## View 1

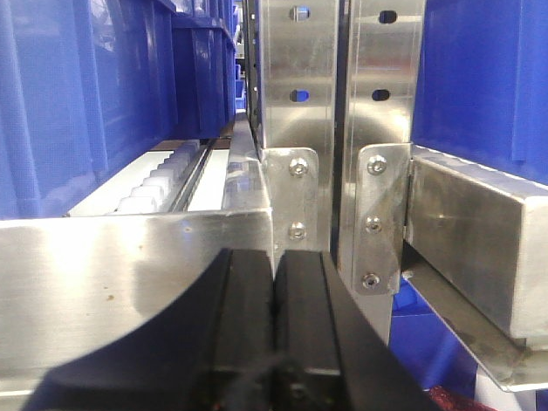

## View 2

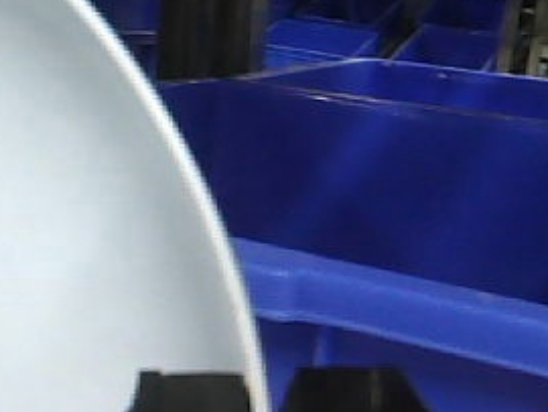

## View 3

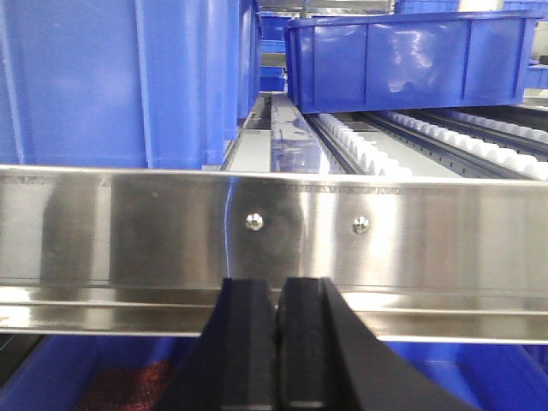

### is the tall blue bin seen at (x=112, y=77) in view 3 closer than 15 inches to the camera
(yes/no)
Yes

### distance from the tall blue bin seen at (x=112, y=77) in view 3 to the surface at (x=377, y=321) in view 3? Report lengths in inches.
8.1

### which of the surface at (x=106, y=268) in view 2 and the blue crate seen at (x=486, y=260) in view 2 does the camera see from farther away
blue crate seen at (x=486, y=260) in view 2

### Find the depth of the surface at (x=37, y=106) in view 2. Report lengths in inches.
5.5

